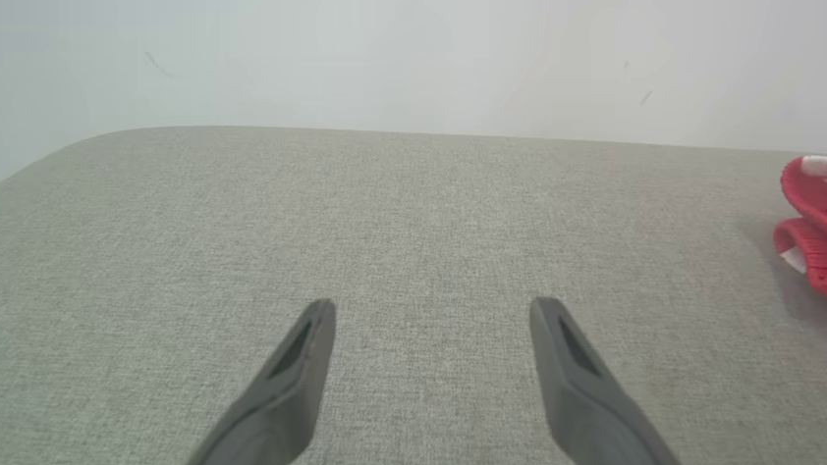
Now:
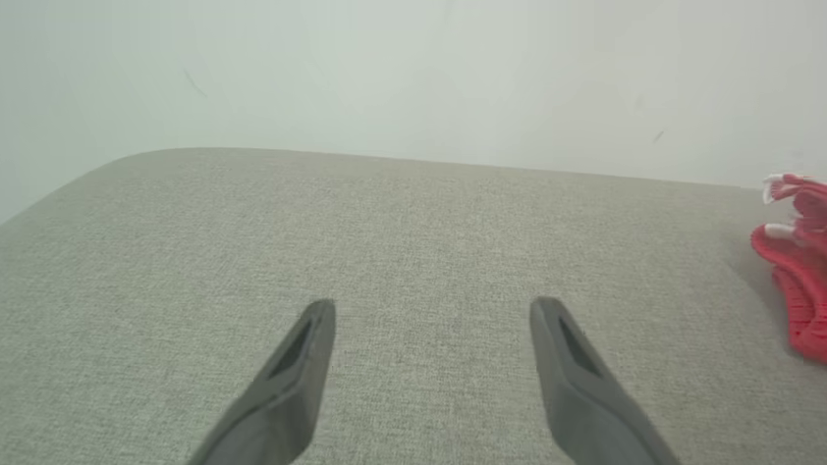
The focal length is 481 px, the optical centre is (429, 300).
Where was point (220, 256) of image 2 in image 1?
[173, 240]
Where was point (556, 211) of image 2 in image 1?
[536, 178]
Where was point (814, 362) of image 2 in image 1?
[813, 329]
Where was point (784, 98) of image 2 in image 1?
[772, 54]
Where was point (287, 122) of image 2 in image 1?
[254, 98]
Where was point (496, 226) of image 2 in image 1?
[472, 196]
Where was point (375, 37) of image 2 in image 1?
[342, 3]
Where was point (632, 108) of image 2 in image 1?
[615, 70]
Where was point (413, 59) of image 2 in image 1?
[384, 25]
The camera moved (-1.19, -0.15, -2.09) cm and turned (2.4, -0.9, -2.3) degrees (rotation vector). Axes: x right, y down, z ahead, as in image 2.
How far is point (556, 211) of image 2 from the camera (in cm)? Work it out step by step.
Match in image 1: (536, 178)
Lens distortion: small
Without the rotation = (536, 178) rotated by (-2.4, 0.9, 2.3) degrees = (547, 203)
Parallax in x = 547 - 556 = -9 px, too small to triangulate
Depth ≈ 36.5 cm
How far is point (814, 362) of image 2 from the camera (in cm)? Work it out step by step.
Match in image 1: (813, 329)
Lens distortion: too large to triangulate
Depth ≈ 24.6 cm
